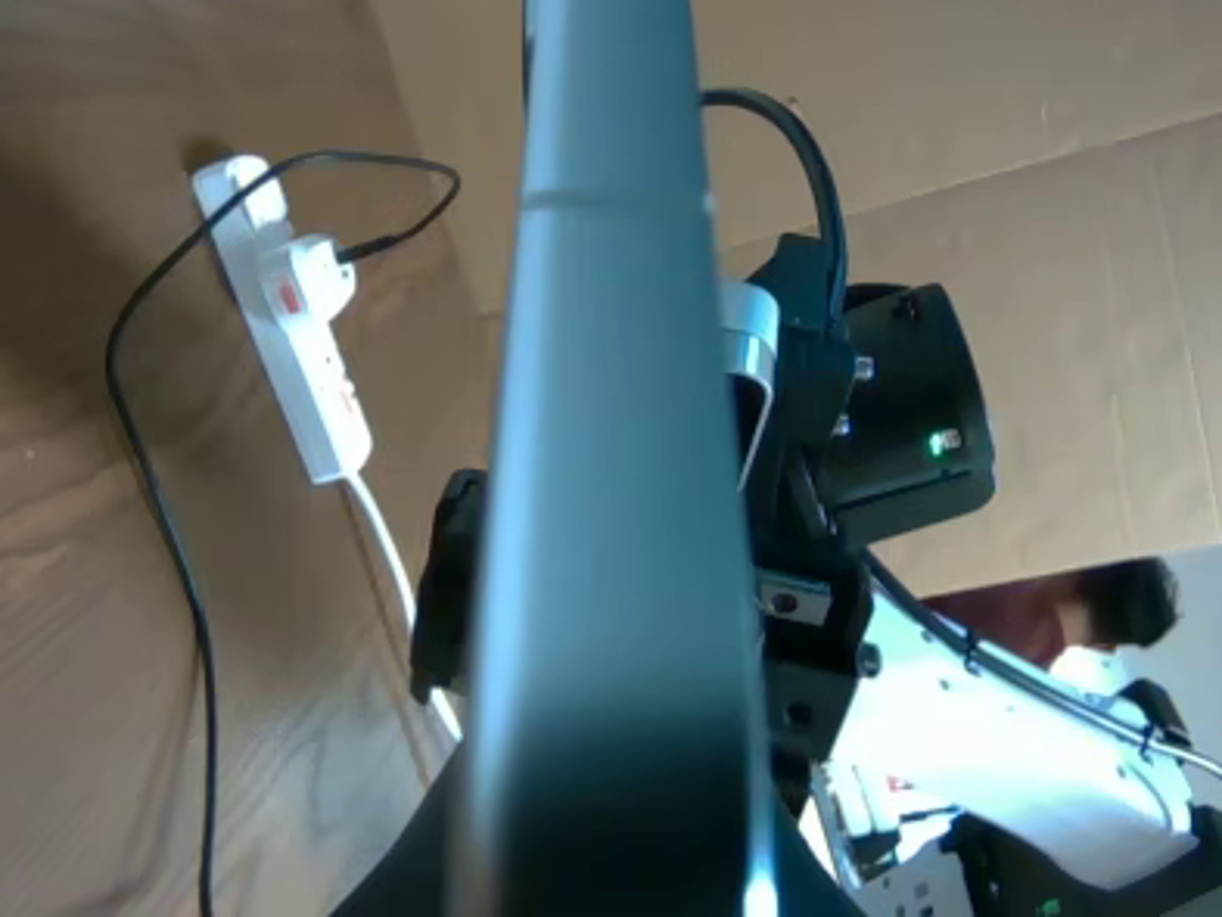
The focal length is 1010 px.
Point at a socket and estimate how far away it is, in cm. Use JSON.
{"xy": [293, 334], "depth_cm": 61.1}
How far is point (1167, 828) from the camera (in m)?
0.38
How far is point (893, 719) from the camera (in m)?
0.35
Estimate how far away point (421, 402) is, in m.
0.85
